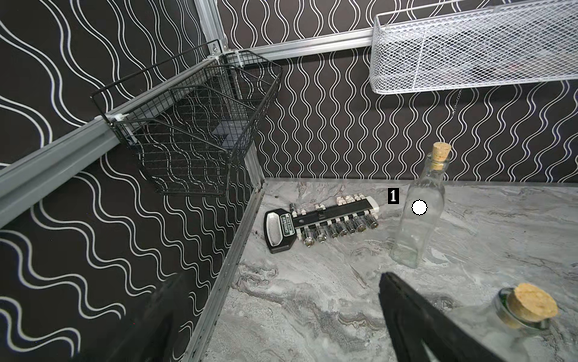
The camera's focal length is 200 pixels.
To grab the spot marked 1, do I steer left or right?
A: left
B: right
B
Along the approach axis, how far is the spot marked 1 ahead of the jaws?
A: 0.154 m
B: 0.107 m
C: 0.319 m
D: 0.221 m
D
